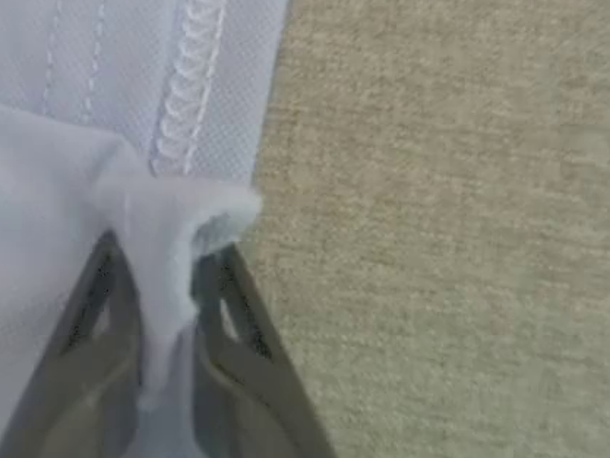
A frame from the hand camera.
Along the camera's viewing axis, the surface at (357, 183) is 11.4 centimeters out.
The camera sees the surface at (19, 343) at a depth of 10.4 centimeters.
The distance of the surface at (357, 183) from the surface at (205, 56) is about 3.0 centimeters.
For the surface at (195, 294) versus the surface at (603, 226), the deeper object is the surface at (603, 226).
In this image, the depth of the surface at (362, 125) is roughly 11.4 centimeters.
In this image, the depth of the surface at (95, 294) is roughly 8.8 centimeters.
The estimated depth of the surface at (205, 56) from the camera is 10.9 centimeters.
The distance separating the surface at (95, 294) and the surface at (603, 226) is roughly 7.5 centimeters.
